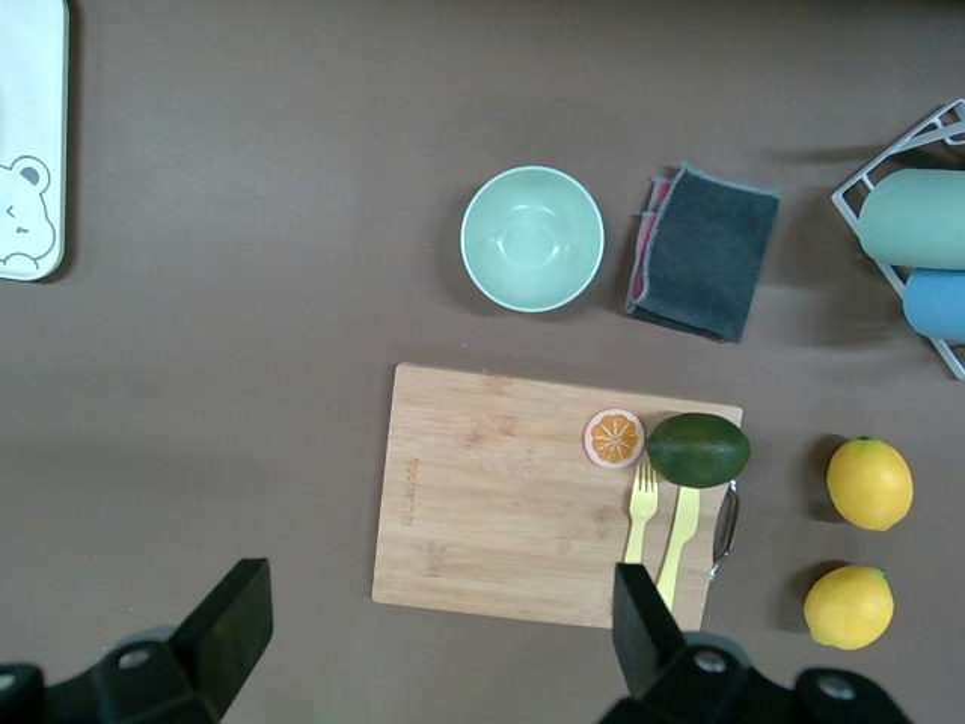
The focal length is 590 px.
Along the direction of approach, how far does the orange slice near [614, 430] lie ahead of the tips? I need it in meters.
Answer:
0.376 m.
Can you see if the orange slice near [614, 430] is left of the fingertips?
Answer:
Nope
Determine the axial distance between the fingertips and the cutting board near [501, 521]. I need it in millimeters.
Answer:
About 382 mm, forward only.
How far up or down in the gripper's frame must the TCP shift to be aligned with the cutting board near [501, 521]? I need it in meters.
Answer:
The gripper should go 0.135 m down.
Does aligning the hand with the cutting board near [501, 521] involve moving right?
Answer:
Yep
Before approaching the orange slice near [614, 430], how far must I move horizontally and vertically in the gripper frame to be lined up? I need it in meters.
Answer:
Move 0.134 m right and 0.046 m down.
